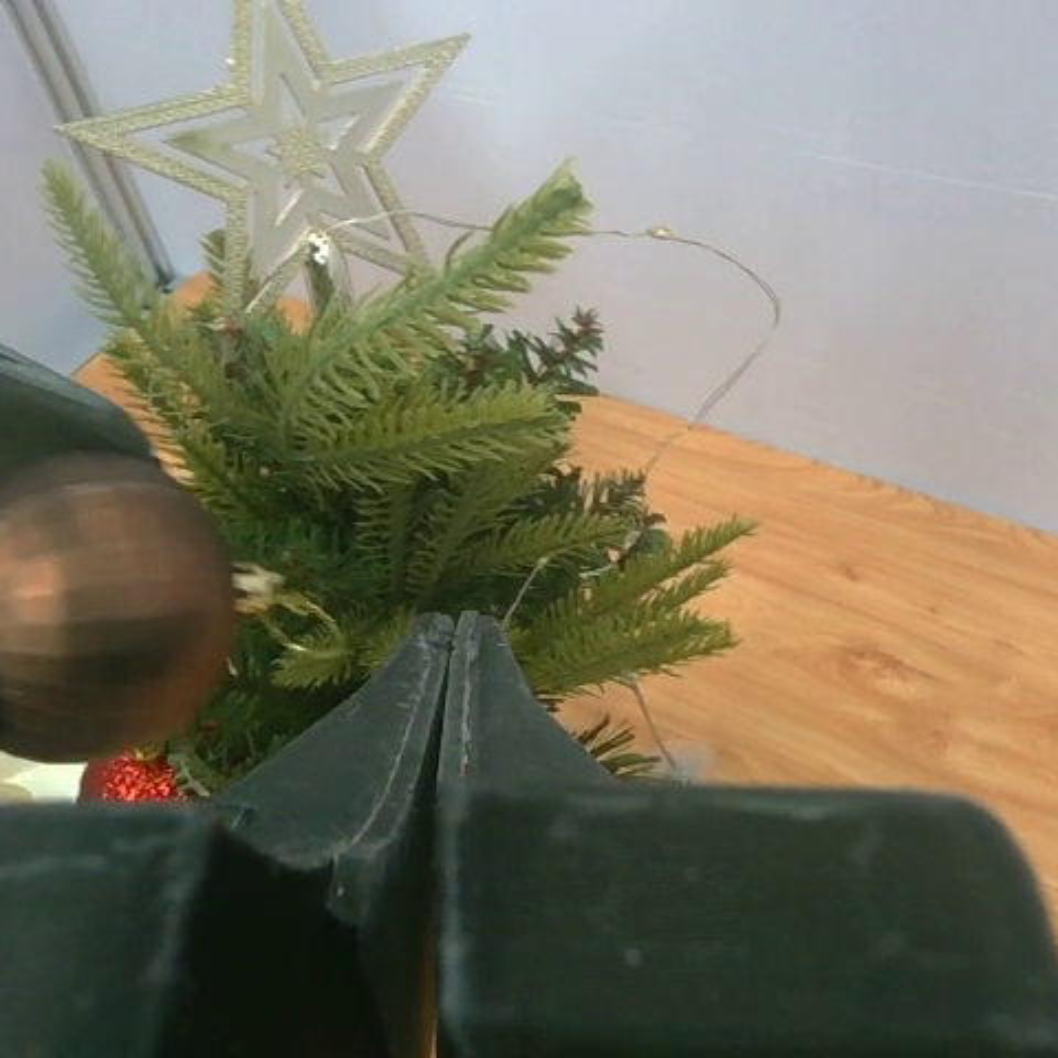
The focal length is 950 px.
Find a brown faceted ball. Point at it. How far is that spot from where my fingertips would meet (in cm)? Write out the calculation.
Where the fingertips would meet: pixel (446, 638), depth ≈ 14.9 cm
Brown faceted ball: pixel (76, 622), depth ≈ 12.6 cm
Forward = object depth - fingertip depth = 12.6 - 14.9 = -2.3 cm
Right of the fingertips ≈ -4.9 cm
Down from the fingertips ≈ -0.5 cm
Straight-line distance = √(forward² + right² + down²) = √((-2.3)² + (-4.9)² + (-0.5)²) = 5.4 cm
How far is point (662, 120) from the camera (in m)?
0.583
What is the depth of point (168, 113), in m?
0.191
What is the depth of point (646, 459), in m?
0.726
